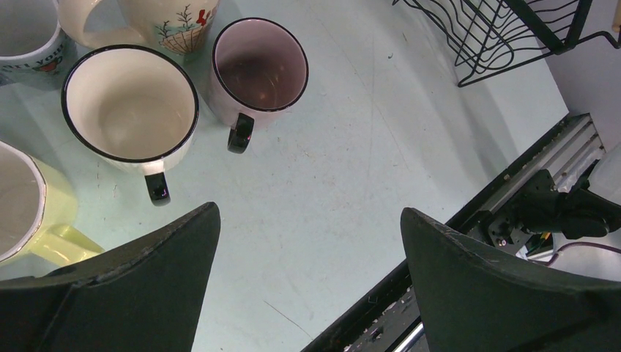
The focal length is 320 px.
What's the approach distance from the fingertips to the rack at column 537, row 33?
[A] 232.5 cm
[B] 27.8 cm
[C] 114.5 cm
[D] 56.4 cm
[B]
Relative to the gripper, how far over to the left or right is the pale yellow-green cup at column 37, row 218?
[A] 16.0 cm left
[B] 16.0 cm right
[A]
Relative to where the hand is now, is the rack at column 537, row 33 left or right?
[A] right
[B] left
[A]
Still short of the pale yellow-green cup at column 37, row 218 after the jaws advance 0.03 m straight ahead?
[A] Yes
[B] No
[B]
